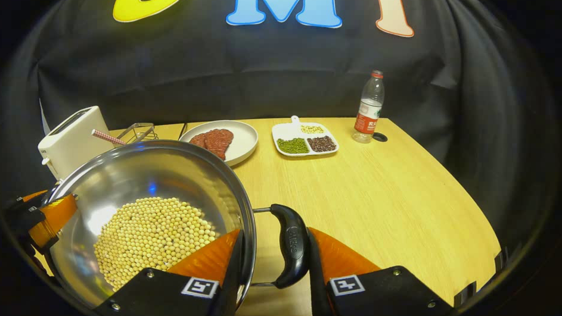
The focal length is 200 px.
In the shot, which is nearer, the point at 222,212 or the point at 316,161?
the point at 222,212

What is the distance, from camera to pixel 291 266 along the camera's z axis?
10.1cm

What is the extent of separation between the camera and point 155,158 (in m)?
0.21

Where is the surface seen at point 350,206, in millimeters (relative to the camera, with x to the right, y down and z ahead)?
(128, 102, 326)

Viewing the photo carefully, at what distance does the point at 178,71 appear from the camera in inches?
18.22

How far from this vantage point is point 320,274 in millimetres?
80

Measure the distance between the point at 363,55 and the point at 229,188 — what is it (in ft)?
2.02

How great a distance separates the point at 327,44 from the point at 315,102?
0.22 m

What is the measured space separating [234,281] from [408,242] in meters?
0.31

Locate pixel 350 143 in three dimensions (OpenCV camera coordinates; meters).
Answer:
(0.196, -0.046, 0.510)

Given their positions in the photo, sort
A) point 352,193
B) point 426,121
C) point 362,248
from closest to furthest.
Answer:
point 362,248 < point 352,193 < point 426,121

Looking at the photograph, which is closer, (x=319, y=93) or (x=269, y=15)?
(x=269, y=15)

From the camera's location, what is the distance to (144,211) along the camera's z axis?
190 mm

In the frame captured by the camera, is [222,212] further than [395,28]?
No

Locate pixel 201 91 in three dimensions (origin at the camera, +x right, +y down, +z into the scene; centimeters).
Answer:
(-24.8, -23.4, 52.6)

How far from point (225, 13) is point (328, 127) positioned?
0.51 m

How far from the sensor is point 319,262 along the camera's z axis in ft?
0.30

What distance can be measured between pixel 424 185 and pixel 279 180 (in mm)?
346

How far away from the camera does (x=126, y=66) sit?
1.325 feet

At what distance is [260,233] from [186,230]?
128 mm

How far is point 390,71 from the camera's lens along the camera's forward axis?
1.740 feet

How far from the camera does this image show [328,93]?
584 millimetres

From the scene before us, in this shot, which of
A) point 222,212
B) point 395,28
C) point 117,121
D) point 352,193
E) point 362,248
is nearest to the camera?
point 222,212
